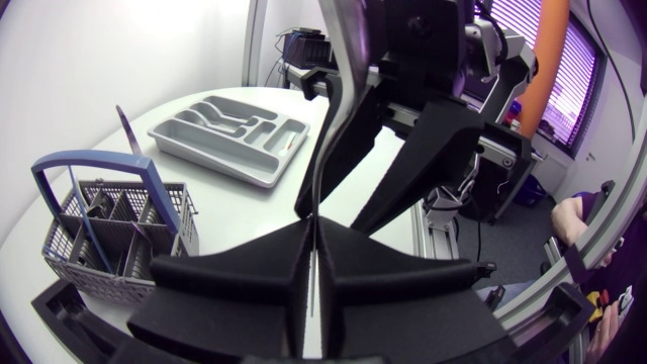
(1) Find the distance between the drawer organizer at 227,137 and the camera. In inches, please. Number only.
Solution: 19.8
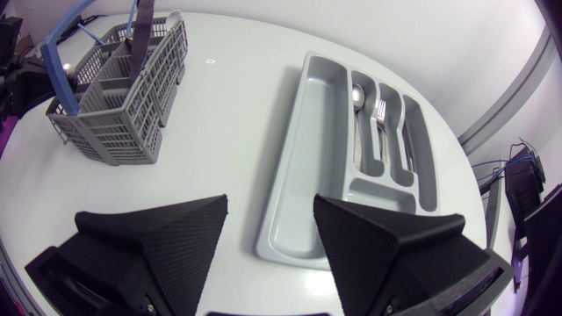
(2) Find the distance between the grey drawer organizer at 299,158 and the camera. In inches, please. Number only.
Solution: 11.4
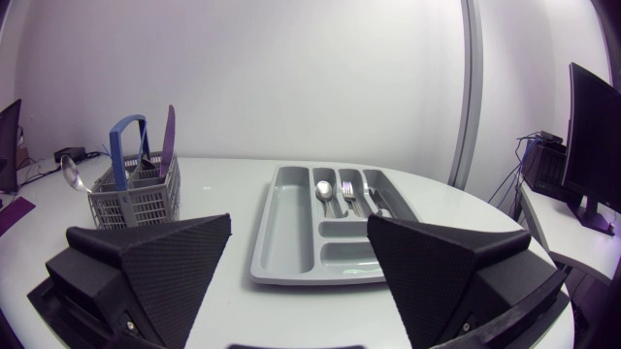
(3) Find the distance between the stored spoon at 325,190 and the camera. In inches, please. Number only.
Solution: 20.9
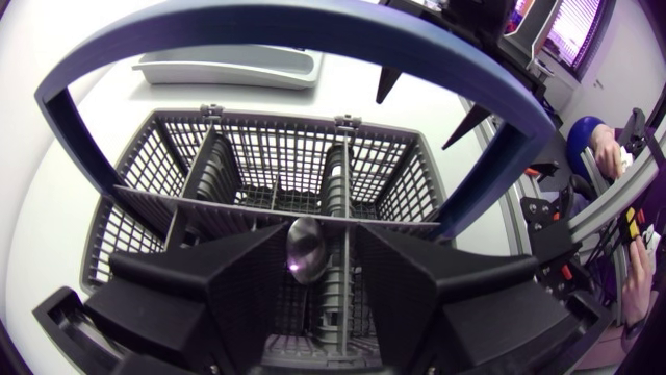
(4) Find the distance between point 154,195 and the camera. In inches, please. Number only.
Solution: 4.4
